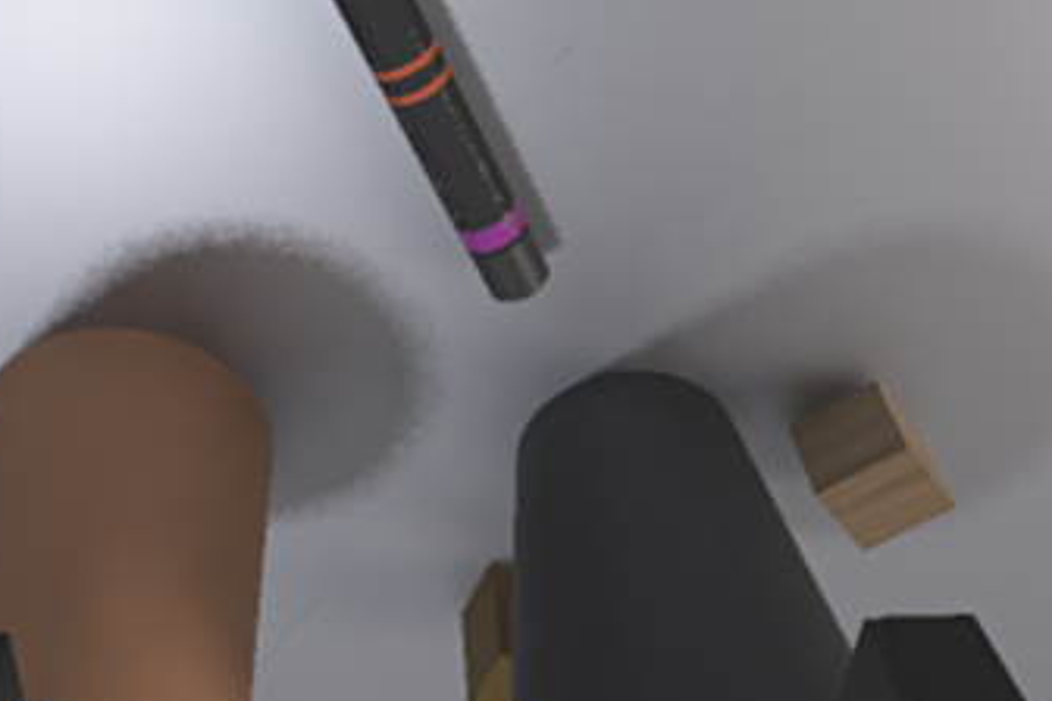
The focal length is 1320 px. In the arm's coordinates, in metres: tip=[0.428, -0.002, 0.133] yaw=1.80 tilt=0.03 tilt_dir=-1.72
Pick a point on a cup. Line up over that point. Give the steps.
Cup: pixel (665, 633)
Going straight down, the gripper lands at: (405, 67)
Error right in the picture ≈ 0.047 m
Error up in the picture ≈ -0.079 m
Picture right, in the arm's axes = (cos(yaw), sin(yaw)) = (cos(1.80), sin(1.80)) = (-0.227, 0.974)
Picture up, in the arm's axes = (-sin(yaw), cos(yaw)) = (-0.974, -0.227)
Move = error right × picture right + error up × picture up = 0.047 × (-0.227, 0.974) + (-0.079) × (-0.974, -0.227) = (0.066, 0.064) m
New position = tip + move = (0.428, -0.002) + (0.066, 0.064) = (0.494, 0.062) m
Length of the move = √(0.066² + 0.064²) = 0.092 m
Lined up before moving (within 0.02 m)? 0.092 ≥ 0.02, so no
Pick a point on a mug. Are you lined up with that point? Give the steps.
Mug: pixel (114, 580)
Going straight down, the gripper lands at: (405, 67)
Error right in the picture ≈ -0.055 m
Error up in the picture ≈ -0.077 m
Picture right, in the arm's axes = (cos(yaw), sin(yaw)) = (cos(1.80), sin(1.80)) = (-0.227, 0.974)
Picture up, in the arm's axes = (-sin(yaw), cos(yaw)) = (-0.974, -0.227)
Move = error right × picture right + error up × picture up = -0.055 × (-0.227, 0.974) + (-0.077) × (-0.974, -0.227) = (0.087, -0.036) m
New position = tip + move = (0.428, -0.002) + (0.087, -0.036) = (0.515, -0.038) m
Length of the move = √(0.087² + (-0.036)²) = 0.094 m
Lined up (within 0.02 m)? 0.094 ≥ 0.02, so no
